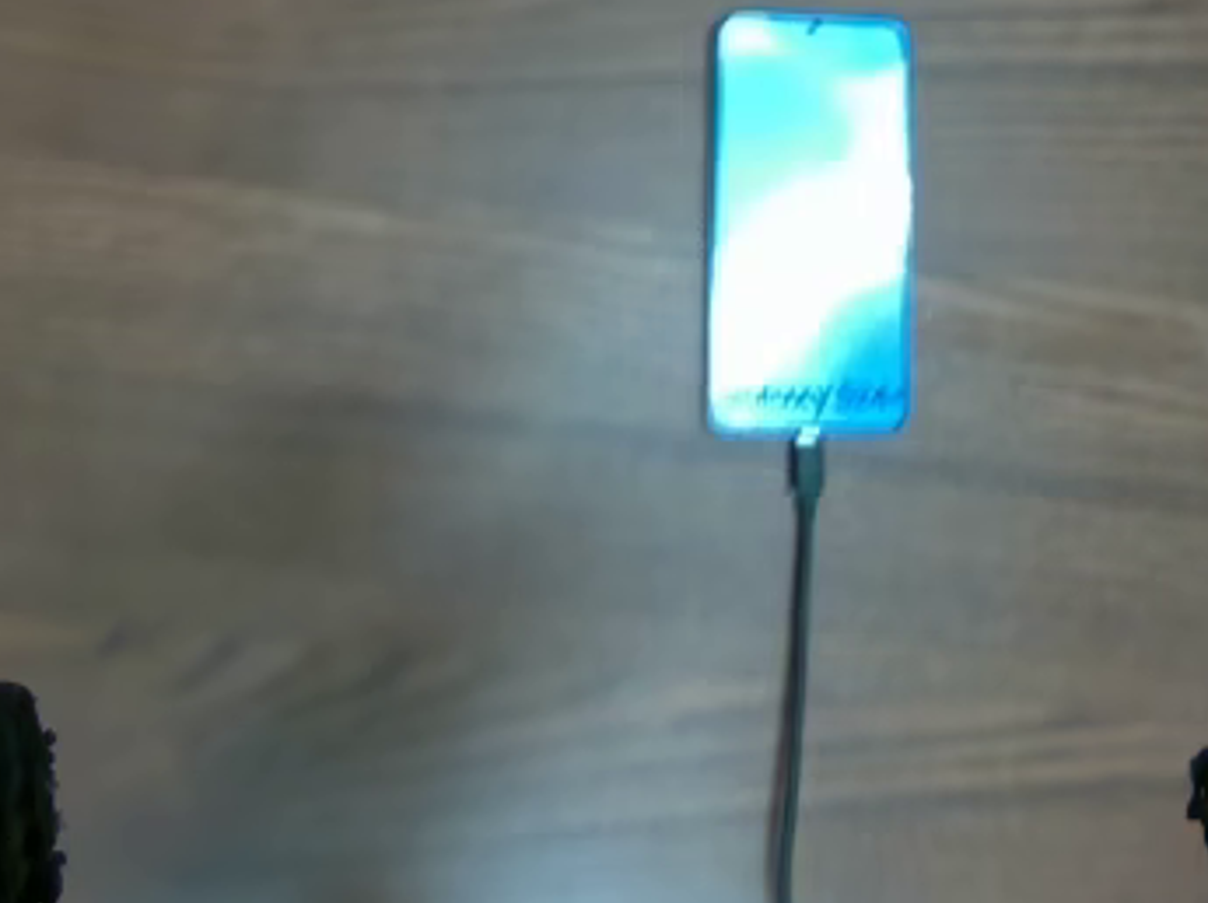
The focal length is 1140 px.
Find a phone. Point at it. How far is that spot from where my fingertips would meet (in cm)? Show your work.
Where the fingertips would meet: at (586, 747), depth ≈ 9.5 cm
Phone: at (810, 320), depth ≈ 42.6 cm
Forward = object depth - fingertip depth = 42.6 - 9.5 = 33.1 cm
Right of the fingertips ≈ 8.0 cm
Down from the fingertips ≈ -4.3 cm
Distance = √(forward² + right² + down²) = √(33.1² + 8.0² + (-4.3)²) = 34.3 cm
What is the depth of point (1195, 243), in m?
0.449
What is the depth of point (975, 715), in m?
0.431
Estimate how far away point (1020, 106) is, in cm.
44.6
